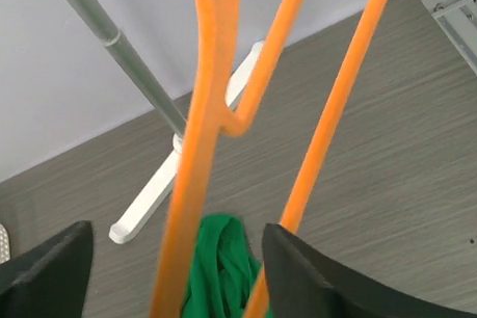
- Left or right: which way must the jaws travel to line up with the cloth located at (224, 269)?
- Right
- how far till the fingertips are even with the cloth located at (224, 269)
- 6.7 in
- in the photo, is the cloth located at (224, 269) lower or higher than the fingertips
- Lower
